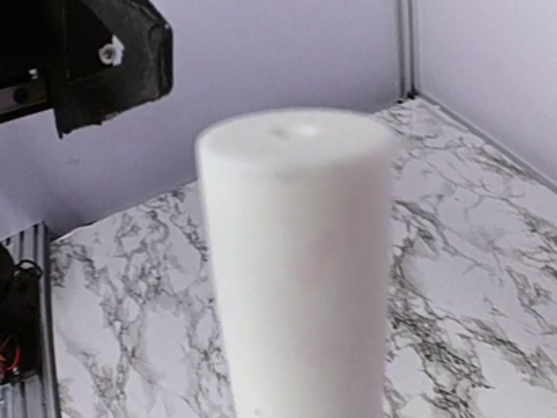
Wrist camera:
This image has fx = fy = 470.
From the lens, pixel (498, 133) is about 70.3 cm away.
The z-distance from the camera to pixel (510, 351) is 42.4 cm.
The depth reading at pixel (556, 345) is 41.5 cm.
